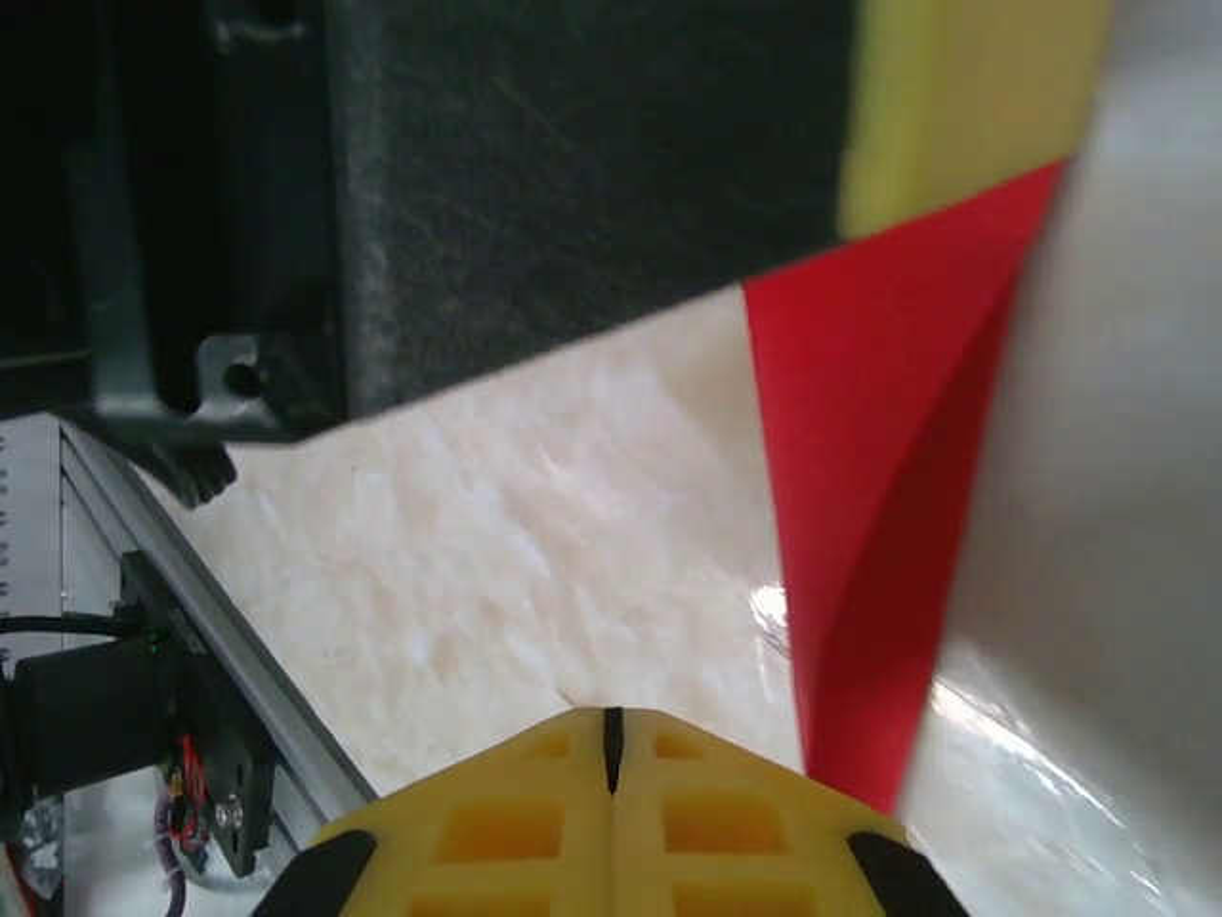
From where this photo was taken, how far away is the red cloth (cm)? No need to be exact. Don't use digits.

Twelve centimetres.

